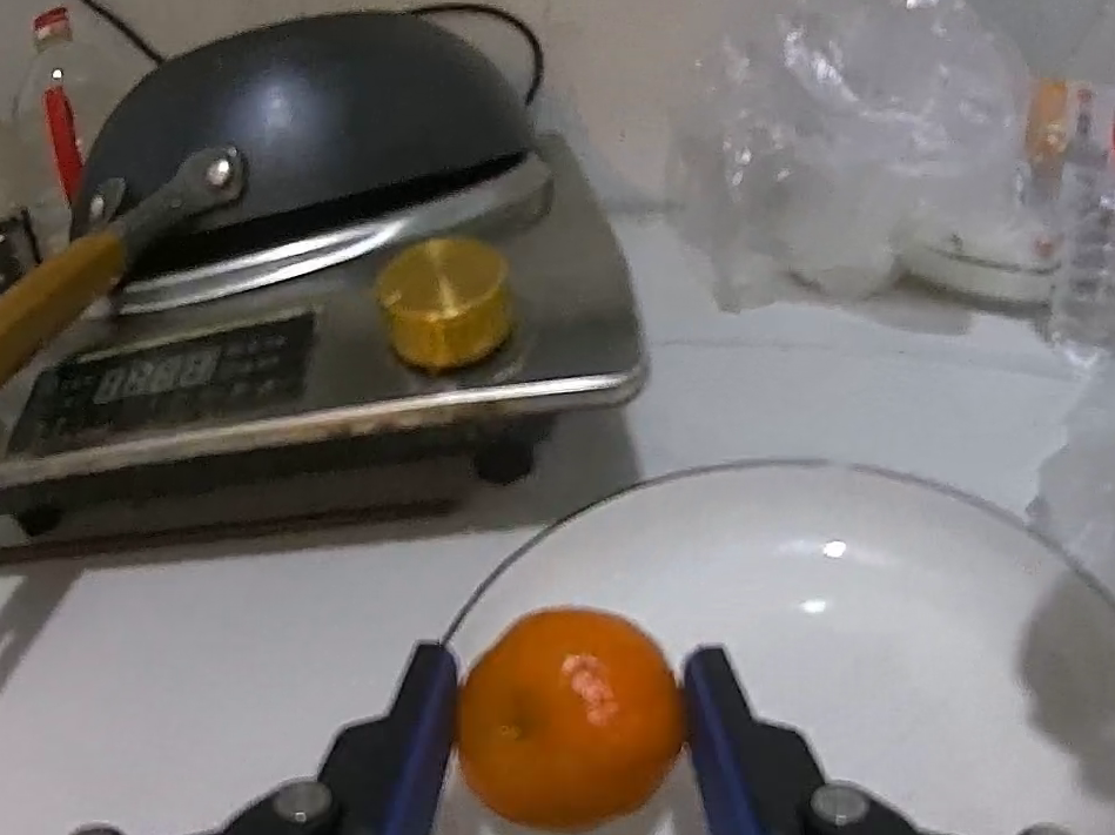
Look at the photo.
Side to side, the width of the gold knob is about 1.4 in.
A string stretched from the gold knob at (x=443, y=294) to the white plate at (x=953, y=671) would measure 6.7 in.
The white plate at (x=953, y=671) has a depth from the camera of 6.6 in.
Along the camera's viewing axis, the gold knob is 7.5 in out.
